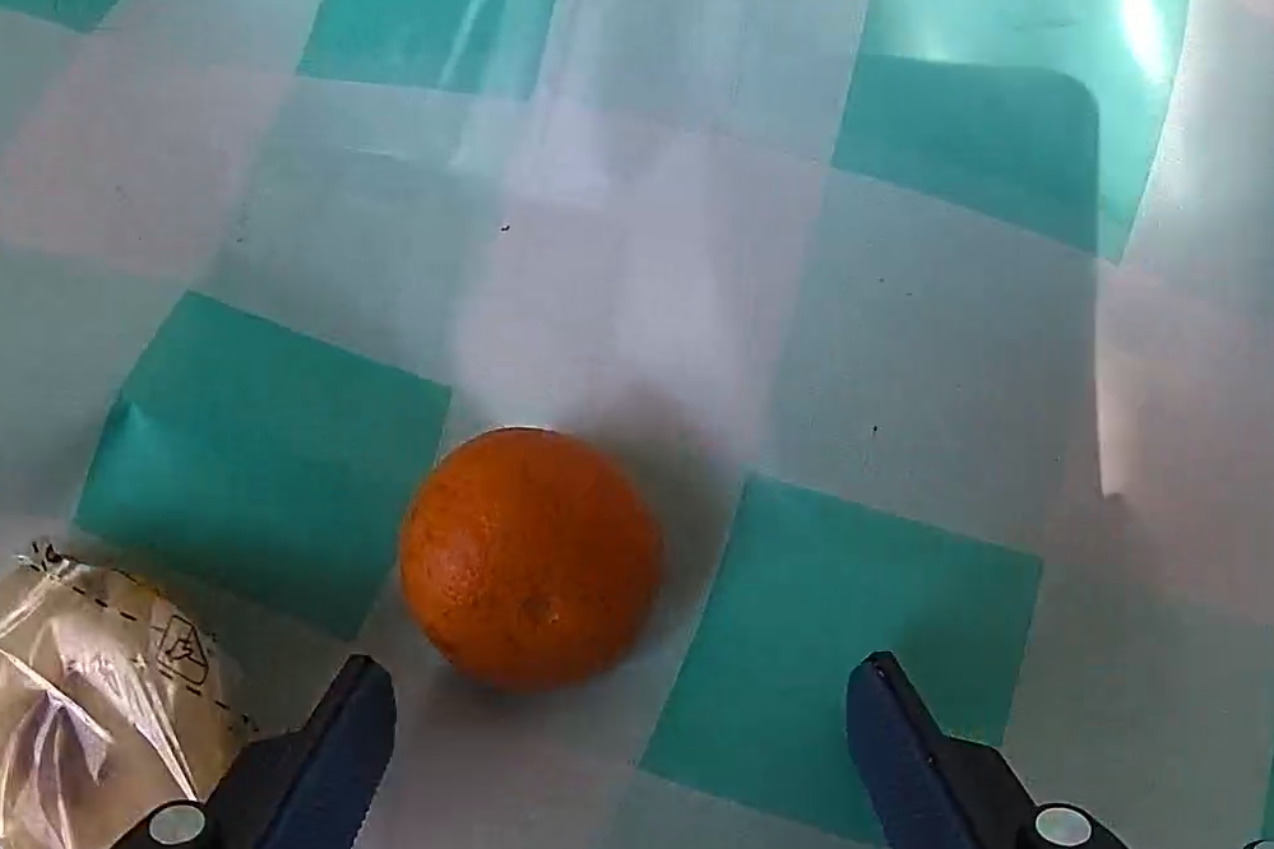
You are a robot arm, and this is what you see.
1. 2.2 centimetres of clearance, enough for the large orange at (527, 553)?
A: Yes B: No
B
